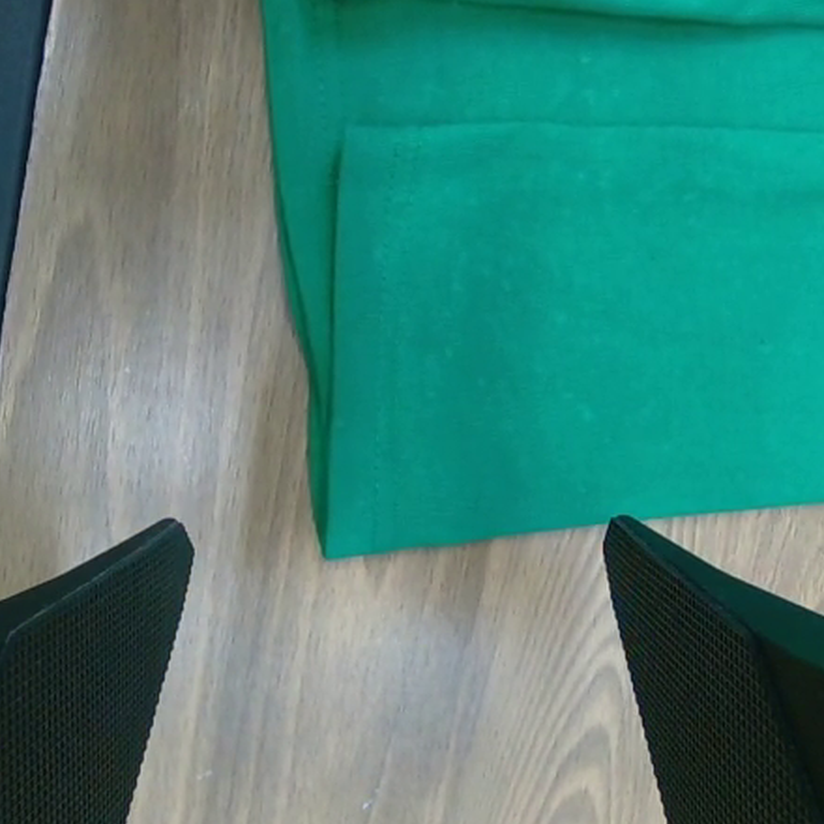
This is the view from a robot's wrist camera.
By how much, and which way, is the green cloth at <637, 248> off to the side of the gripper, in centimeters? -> right: 6.6 cm
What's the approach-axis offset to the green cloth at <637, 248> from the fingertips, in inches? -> 3.5 in
